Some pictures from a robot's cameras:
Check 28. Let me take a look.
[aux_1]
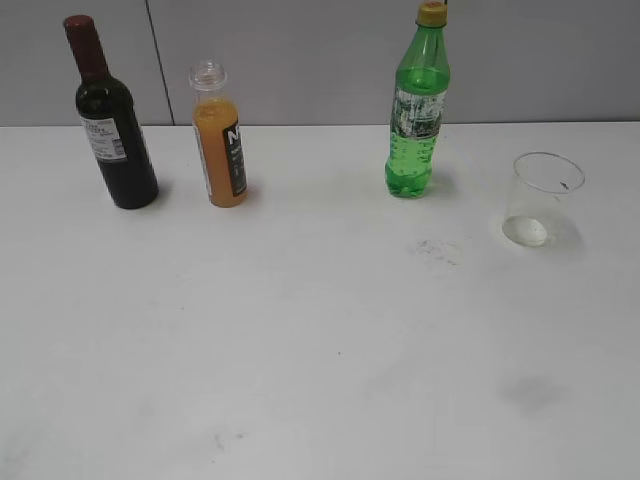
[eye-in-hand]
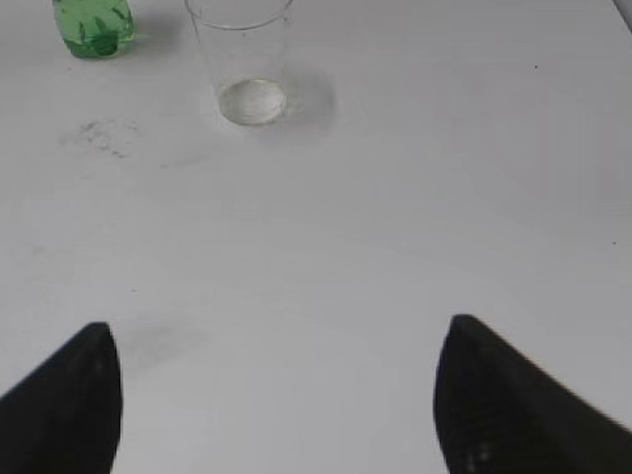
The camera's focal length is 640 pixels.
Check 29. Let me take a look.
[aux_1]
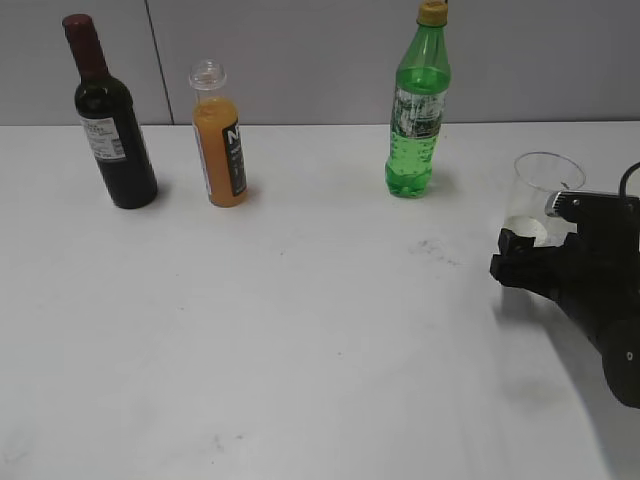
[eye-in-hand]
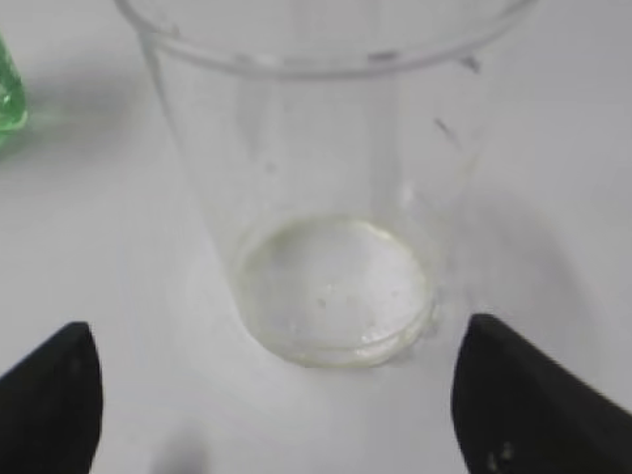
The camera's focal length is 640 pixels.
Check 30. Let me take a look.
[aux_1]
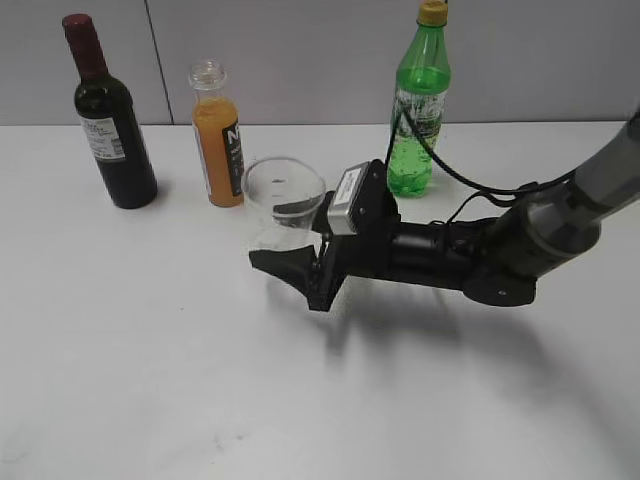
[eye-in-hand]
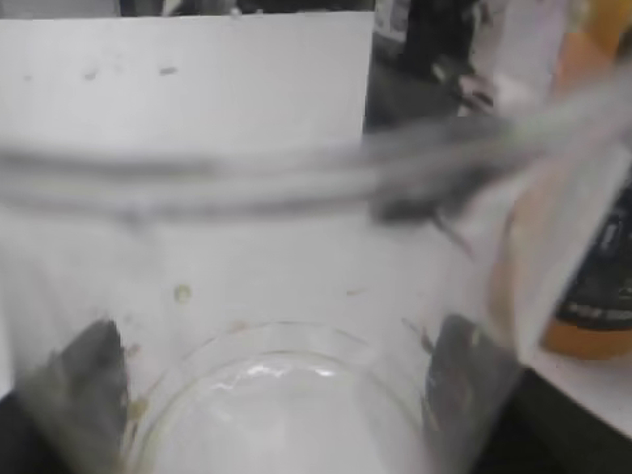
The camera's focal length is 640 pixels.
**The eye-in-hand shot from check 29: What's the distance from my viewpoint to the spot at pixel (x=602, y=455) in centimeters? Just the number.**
7.9

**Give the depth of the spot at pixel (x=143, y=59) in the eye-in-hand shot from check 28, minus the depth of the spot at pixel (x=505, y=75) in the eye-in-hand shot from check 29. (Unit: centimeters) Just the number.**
28.0

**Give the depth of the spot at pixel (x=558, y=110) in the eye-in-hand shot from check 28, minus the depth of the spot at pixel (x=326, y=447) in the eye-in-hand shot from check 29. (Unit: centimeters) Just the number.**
34.0

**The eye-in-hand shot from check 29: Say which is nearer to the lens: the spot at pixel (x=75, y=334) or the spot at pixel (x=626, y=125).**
spot at pixel (x=75, y=334)

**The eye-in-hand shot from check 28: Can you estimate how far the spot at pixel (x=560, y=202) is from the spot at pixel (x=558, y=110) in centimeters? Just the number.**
8.9

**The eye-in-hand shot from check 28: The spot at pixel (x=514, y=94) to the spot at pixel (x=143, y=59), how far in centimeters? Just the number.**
29.7

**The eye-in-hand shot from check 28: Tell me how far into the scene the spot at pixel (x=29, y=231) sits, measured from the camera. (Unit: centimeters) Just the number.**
42.0

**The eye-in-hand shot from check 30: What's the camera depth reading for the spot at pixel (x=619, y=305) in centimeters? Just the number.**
24.4

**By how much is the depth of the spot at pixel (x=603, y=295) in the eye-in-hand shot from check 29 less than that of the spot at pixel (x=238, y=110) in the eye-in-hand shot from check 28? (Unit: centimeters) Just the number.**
29.5

